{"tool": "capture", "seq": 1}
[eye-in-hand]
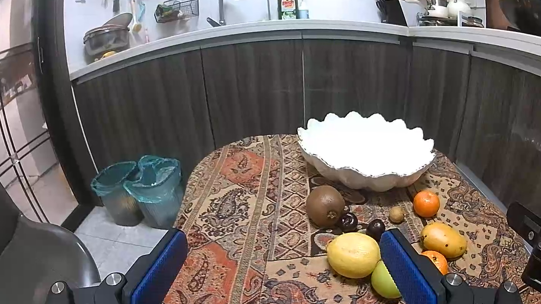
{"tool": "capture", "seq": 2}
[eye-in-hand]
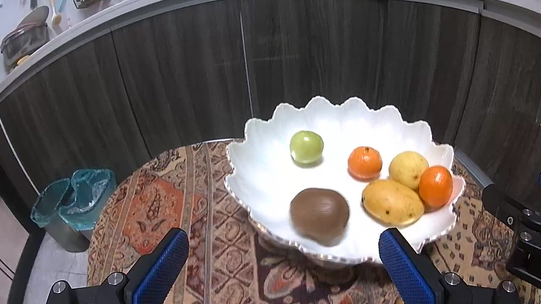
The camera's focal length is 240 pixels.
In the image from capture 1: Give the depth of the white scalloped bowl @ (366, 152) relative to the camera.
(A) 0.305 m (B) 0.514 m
B
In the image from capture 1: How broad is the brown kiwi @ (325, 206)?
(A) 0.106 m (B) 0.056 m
B
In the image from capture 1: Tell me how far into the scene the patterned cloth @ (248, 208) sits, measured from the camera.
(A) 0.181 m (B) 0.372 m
B
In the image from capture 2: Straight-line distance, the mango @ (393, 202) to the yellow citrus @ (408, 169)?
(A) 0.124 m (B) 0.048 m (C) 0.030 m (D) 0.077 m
B
